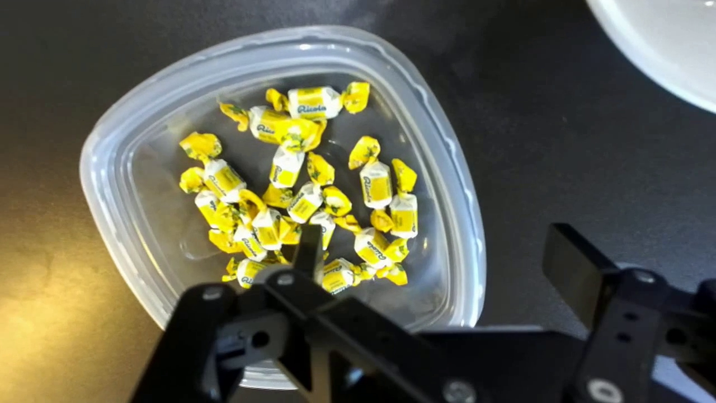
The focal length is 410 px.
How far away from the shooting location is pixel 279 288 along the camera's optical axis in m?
0.111

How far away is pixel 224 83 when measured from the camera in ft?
0.554

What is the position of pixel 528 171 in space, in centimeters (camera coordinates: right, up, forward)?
(8.7, 1.6, 21.2)

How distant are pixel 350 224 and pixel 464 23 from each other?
11.3cm

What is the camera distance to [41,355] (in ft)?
1.081

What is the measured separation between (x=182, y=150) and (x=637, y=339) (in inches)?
8.53

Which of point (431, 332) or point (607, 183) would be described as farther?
point (607, 183)

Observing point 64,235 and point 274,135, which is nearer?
point 274,135

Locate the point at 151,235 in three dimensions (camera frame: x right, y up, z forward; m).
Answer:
(-0.105, -0.016, 0.206)

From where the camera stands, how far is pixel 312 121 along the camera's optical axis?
20.3 cm

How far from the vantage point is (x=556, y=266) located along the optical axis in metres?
0.152

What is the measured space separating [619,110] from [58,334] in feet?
1.320

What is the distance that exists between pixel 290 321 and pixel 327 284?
129mm

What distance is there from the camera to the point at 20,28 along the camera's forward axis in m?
0.220

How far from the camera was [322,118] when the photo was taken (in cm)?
20.3

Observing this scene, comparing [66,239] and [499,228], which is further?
[66,239]

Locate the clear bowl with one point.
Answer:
[456,168]

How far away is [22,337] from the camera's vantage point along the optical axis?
32.4 cm
